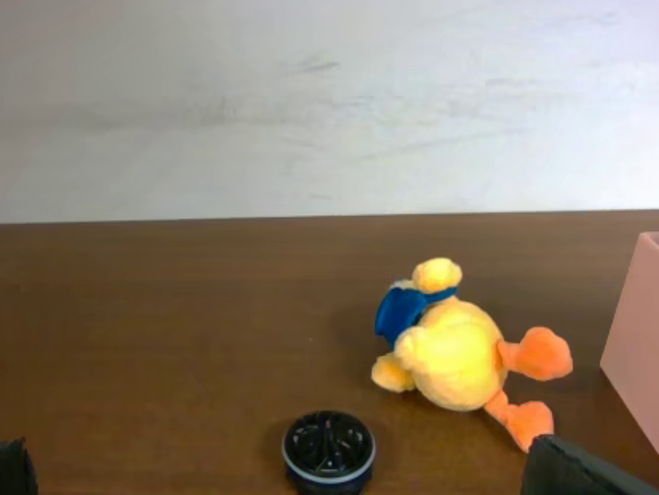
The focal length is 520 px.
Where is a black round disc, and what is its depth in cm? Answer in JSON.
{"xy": [327, 454], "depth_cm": 28.4}
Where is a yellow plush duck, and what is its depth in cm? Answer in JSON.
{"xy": [457, 348], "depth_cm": 30.6}
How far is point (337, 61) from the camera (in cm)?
53.6
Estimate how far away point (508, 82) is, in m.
0.529
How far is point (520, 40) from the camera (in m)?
0.508
